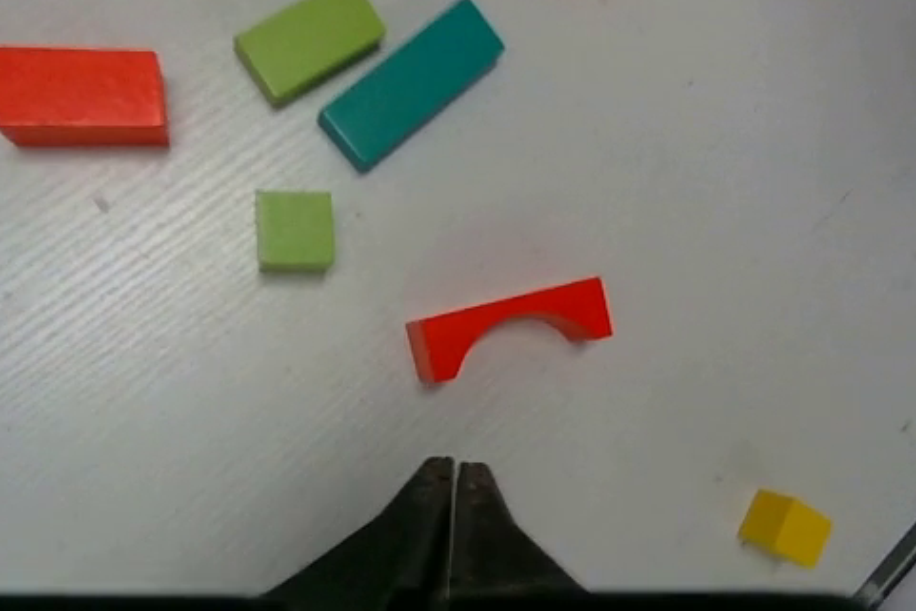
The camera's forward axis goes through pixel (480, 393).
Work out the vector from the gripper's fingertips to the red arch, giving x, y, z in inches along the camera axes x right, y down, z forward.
1.6, -1.9, 5.5

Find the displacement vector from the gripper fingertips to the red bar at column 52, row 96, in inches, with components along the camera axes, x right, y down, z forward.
-5.1, -4.3, 3.3

